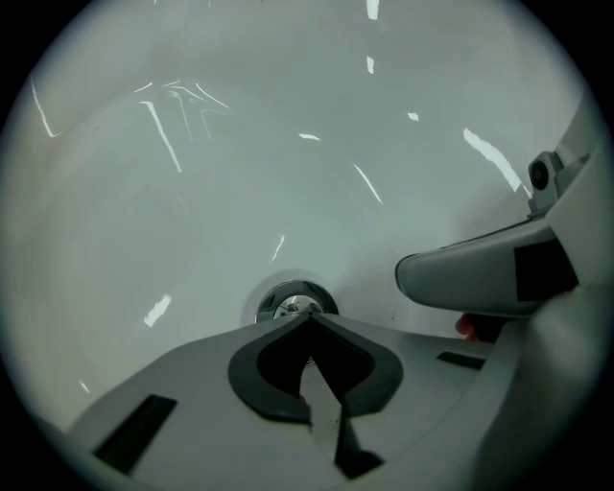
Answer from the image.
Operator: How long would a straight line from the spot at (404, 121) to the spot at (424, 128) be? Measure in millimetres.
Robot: The Euclidean distance from the spot at (404, 121) to the spot at (424, 128) measures 33 mm.
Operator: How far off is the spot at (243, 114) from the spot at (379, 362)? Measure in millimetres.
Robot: In the real scene, the spot at (379, 362) and the spot at (243, 114) are separated by 250 mm, point to point.
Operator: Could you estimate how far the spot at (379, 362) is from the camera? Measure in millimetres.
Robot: Looking through the camera, the spot at (379, 362) is about 48 mm away.
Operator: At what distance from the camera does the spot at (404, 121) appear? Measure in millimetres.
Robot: The spot at (404, 121) lies at roughly 134 mm from the camera.
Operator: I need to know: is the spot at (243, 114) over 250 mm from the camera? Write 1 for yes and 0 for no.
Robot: 0
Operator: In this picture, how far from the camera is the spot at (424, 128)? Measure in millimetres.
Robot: From where the picture was taken, the spot at (424, 128) is about 133 mm away.
